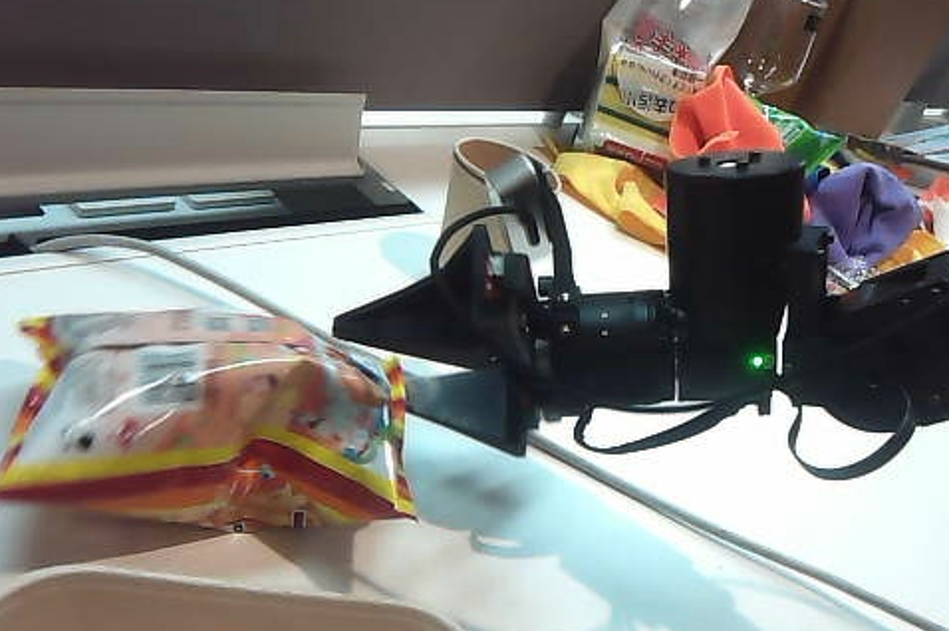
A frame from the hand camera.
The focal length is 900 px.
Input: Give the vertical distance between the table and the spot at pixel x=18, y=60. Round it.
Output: 6 cm
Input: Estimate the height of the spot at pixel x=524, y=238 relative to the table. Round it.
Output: 13 cm
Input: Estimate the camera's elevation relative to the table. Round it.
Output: 33 cm
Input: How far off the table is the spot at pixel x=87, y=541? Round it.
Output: 0 cm
